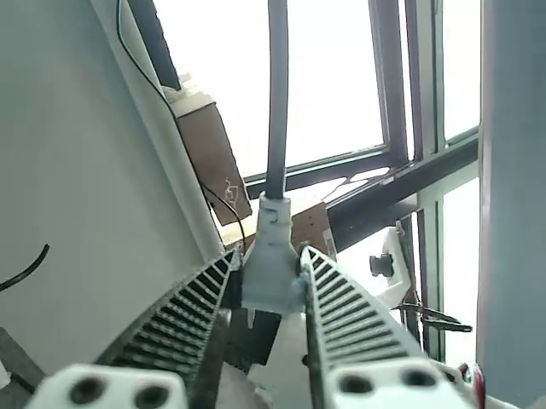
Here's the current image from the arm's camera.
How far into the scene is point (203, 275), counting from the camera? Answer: Its depth is about 11.3 cm.
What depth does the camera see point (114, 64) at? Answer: 38.6 cm from the camera.
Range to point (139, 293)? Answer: The depth is 50.6 cm.
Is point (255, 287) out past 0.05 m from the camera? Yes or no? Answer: yes
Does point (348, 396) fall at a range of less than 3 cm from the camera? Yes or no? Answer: no
